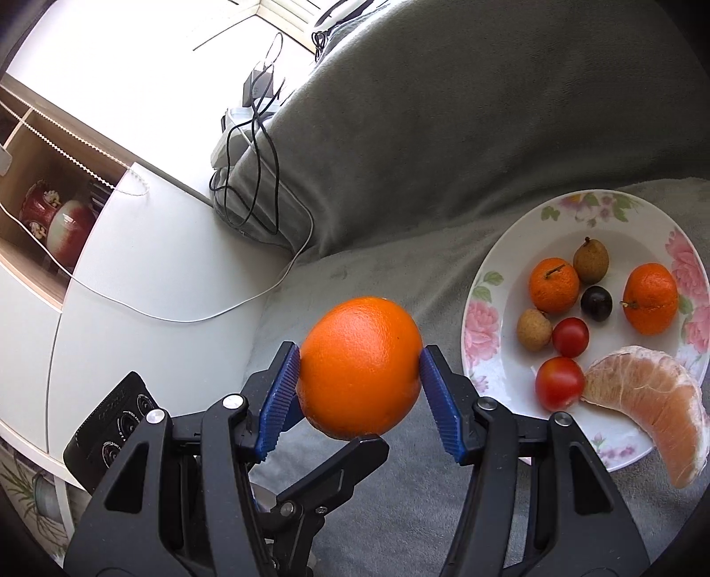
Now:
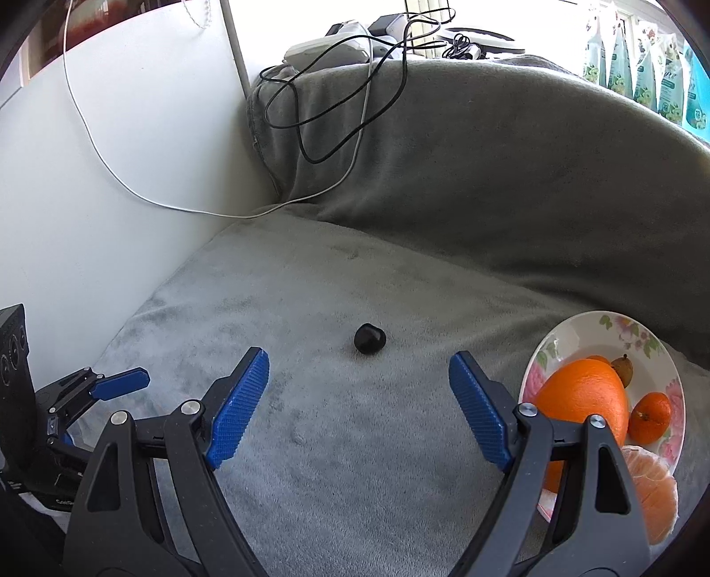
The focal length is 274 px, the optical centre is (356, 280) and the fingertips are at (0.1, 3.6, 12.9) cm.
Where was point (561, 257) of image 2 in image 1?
[490, 172]
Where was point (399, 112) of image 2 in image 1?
[290, 162]
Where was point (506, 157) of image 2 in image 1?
[371, 141]
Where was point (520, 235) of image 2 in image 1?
[442, 180]
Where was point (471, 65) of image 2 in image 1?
[292, 102]
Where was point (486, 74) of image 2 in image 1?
[302, 100]
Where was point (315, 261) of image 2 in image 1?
[324, 294]
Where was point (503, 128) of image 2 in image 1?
[347, 124]
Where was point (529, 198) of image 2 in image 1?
[418, 152]
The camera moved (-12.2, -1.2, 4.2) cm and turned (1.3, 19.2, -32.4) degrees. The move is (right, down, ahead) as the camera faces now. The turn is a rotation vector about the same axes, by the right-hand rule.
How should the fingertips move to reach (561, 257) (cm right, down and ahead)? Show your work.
Match in image 1: (490, 172)
Lens distortion: too large to triangulate
Depth by eye ≈ 21.2 cm
Right of the camera ≈ 20.0 cm
Down from the camera ≈ -2.2 cm
Offset = (right, down, depth) − fingertips = (20.0, -2.2, 21.2) − (0.1, 3.6, 12.9) = (19.9, -5.8, 8.3) cm
Is that point where the fingertips would close? no
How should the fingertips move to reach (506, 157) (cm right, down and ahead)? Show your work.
Match in image 1: (371, 141)
Lens distortion: too large to triangulate
Depth by eye ≈ 19.2 cm
Right of the camera ≈ 12.8 cm
Down from the camera ≈ -10.5 cm
Offset = (right, down, depth) − fingertips = (12.8, -10.5, 19.2) − (0.1, 3.6, 12.9) = (12.7, -14.1, 6.3) cm
Is that point where the fingertips would close? no
